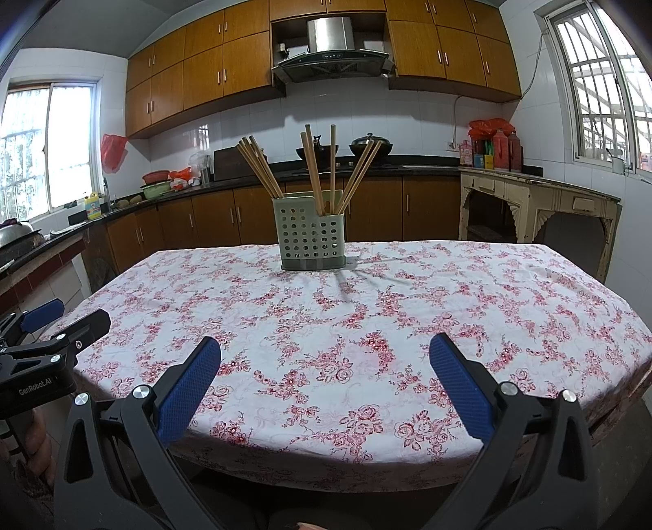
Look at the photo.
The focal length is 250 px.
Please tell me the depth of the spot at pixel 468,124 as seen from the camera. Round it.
Approximately 68 inches
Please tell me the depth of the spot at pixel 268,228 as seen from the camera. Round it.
Approximately 68 inches
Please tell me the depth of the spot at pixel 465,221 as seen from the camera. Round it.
Approximately 57 inches
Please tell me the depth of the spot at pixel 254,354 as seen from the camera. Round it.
Approximately 11 inches
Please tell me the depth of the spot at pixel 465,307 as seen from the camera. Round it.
Approximately 13 inches
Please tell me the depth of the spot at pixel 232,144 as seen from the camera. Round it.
Approximately 80 inches
